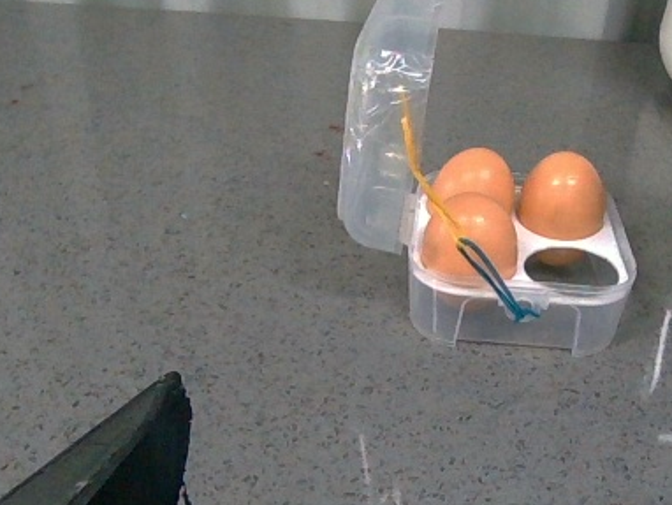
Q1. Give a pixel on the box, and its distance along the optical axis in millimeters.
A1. <558, 326>, 295 mm

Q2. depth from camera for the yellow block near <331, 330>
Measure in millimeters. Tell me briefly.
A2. I don't see any yellow block in this image.

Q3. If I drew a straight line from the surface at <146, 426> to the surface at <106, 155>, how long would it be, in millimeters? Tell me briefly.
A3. ~415 mm

